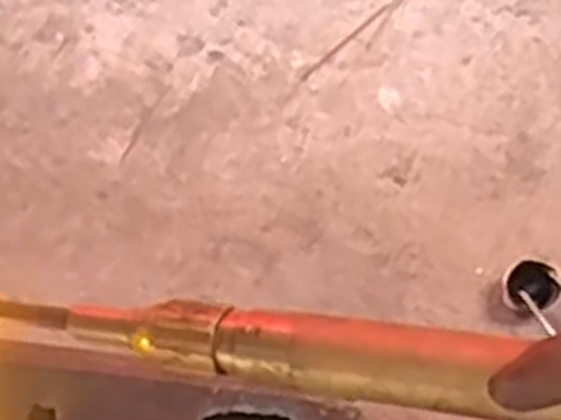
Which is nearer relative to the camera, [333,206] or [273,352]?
[273,352]

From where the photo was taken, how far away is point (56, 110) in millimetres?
834

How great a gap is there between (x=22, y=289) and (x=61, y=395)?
0.314 meters

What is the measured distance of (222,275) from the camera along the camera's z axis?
30.16 inches

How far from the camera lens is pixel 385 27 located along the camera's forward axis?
0.872 metres

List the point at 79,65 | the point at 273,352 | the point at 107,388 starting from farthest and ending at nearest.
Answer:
the point at 79,65, the point at 107,388, the point at 273,352

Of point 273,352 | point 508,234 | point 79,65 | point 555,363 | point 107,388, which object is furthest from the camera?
point 79,65

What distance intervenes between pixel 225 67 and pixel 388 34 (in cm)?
13.6

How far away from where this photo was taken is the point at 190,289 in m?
0.762

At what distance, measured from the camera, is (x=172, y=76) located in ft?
2.791

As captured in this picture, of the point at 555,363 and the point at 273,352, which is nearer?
the point at 555,363

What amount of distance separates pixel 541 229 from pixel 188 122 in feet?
0.912

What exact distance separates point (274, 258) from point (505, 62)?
0.254m

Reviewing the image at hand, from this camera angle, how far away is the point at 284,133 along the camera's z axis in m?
0.824

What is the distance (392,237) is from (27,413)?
15.20 inches

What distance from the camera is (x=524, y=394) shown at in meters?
0.292

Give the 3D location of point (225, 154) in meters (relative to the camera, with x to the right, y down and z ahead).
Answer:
(-0.042, -0.043, 0.815)

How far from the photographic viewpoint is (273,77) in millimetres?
845

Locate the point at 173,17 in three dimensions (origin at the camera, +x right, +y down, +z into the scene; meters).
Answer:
(-0.089, -0.162, 0.881)

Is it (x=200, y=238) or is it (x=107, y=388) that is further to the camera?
(x=200, y=238)

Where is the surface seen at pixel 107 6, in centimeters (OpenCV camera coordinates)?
(-14.6, -17.2, 88.4)

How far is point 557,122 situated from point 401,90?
0.121 meters

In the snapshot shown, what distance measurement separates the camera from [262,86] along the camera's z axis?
0.841 metres
